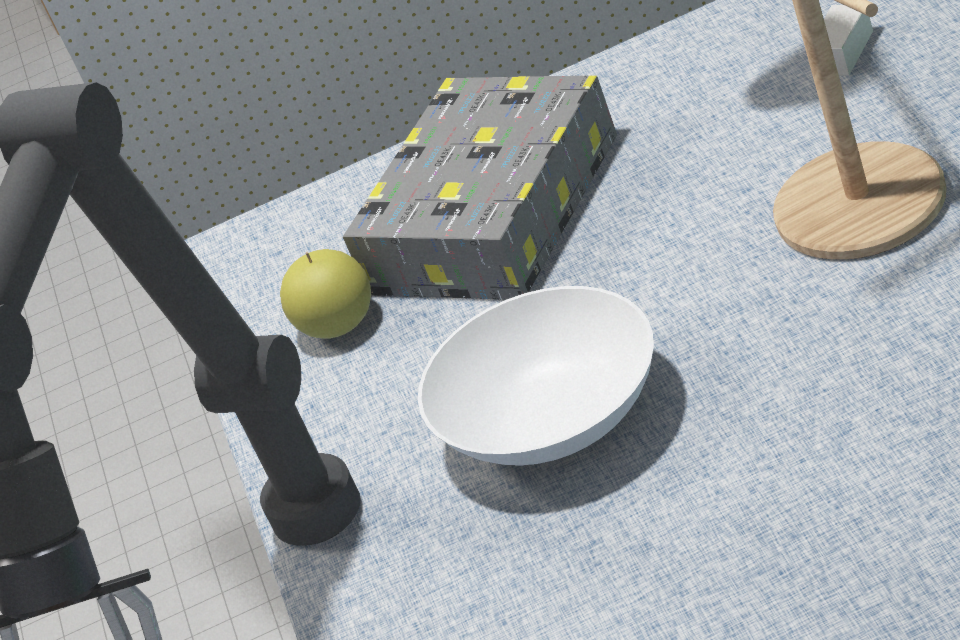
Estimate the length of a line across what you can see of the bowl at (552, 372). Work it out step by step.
True size ≈ 18.3 cm
Edge pixels: (422, 416), (652, 339)
Size in the image = √((652 - 422)² + (416 - 339)²) = 243 px
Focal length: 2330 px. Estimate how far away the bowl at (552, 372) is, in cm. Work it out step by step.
Depth = focal length · true size / size in the image = 2330 · 18.3 / 243 = 175.5 cm
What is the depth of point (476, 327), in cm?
182.6
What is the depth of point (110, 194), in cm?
151.5
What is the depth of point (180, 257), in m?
1.58
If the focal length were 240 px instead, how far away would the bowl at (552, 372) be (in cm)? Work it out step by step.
Depth = focal length · true size / size in the image = 240 · 18.3 / 243 = 18.1 cm
